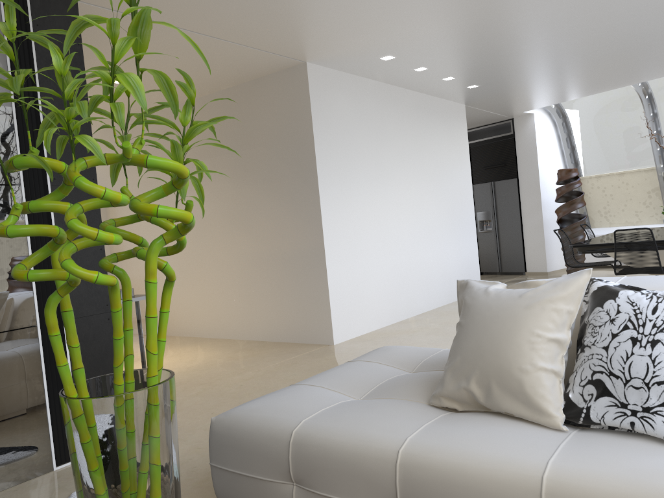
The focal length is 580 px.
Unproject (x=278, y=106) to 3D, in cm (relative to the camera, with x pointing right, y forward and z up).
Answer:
(-57, 610, 152)

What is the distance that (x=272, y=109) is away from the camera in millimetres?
6163

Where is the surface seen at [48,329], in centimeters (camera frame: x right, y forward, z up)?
(-48, 98, -14)

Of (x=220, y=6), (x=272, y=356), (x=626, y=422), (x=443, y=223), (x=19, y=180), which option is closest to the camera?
(x=626, y=422)

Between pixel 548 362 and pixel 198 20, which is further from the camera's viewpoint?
pixel 198 20

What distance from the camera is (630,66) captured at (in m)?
7.38

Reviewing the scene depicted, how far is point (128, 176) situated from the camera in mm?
7841

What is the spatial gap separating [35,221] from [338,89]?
3.83 meters

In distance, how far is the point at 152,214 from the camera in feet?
3.12

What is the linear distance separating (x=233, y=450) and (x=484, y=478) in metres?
1.05

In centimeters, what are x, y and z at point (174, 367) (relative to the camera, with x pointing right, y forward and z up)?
(-154, 560, -115)

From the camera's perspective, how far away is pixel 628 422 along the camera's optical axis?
66.4 inches

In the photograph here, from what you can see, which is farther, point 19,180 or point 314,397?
point 19,180

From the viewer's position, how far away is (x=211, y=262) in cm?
696

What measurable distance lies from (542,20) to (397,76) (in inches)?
74.3

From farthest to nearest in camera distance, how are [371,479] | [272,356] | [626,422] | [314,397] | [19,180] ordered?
[272,356]
[19,180]
[314,397]
[371,479]
[626,422]

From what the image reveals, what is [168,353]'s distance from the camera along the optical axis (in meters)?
6.33

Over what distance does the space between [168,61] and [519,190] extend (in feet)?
23.7

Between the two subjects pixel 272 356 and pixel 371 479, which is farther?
pixel 272 356

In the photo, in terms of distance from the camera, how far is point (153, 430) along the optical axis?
1.01 m

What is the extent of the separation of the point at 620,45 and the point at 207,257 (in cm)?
529

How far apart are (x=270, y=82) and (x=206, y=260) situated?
2.28 metres

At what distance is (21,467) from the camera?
306 centimetres
